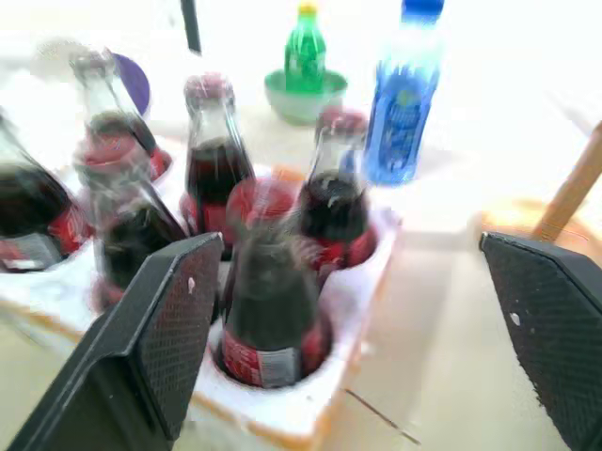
Is the spot at pixel column 565, row 279 or is the spot at pixel column 150, row 142 the farther one from the camera?
The spot at pixel column 150, row 142.
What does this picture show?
A gripper's two dark fingers reach toward glass bottles of dark liquid in a white holder, with other items on the pale surface behind.
Please tell me the depth of the bottles at column 273, row 281 as seen from the camera.
146 millimeters.
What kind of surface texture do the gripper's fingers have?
They have a fine, grainy texture on their dark surfaces.
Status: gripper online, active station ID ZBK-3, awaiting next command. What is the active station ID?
ZBK-3
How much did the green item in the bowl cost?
Can't tell from the photo.
